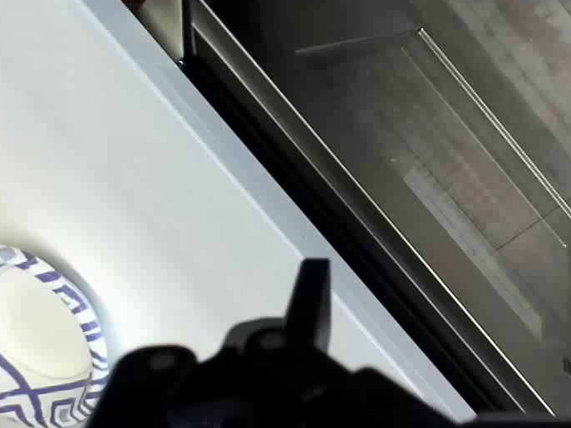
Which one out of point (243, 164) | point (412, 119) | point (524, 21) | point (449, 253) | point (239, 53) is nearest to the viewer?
point (243, 164)

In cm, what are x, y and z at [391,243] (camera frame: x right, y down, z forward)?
(7.6, 2.2, 43.3)

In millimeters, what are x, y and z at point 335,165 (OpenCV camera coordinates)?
(35, -34, 427)

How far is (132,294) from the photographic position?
0.437m

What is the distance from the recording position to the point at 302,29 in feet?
1.787

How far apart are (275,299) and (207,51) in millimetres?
177

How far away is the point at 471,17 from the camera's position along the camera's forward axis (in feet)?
3.589

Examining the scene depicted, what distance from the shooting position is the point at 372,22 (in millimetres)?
759

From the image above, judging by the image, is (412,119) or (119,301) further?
(412,119)

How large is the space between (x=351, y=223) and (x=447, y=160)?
618mm

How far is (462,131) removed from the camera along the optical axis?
0.984m

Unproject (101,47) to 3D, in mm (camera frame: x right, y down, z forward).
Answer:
(-105, -96, 376)

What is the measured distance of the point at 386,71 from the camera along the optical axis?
3.071ft

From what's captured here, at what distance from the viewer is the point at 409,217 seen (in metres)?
0.466

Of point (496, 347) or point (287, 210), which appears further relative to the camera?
point (496, 347)

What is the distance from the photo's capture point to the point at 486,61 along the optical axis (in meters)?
1.108

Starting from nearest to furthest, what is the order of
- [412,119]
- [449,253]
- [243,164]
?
1. [243,164]
2. [449,253]
3. [412,119]

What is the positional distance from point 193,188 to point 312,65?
0.195 metres

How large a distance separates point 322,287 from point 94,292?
34.0cm

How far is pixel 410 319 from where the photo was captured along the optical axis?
0.445 meters

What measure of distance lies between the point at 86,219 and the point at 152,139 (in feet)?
0.267

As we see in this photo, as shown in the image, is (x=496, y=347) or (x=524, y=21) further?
(x=524, y=21)

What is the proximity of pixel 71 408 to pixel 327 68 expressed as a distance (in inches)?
14.95
